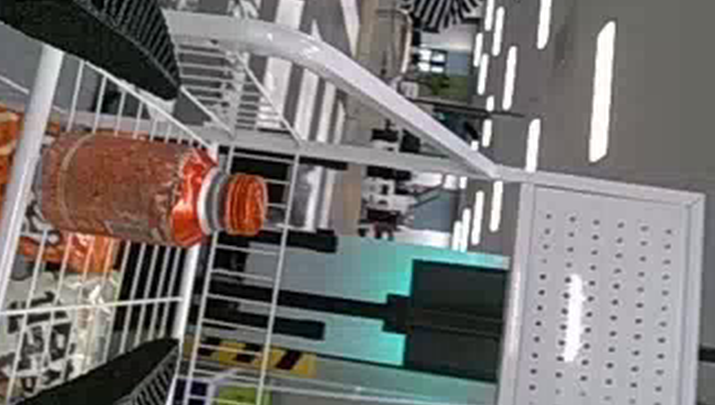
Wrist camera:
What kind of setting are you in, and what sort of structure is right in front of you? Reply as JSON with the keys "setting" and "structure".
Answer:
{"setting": "large indoor space with rows of ceiling lights", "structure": "white wire rack or basket"}
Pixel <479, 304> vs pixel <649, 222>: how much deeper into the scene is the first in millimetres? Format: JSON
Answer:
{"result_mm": 909}
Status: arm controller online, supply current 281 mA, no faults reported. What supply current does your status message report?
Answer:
281 mA
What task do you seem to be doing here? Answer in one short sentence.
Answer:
I seem to be picking up or placing an item at a white wire rack.
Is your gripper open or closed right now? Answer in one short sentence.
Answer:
My gripper is open, with a wide gap between its two dark fingers.
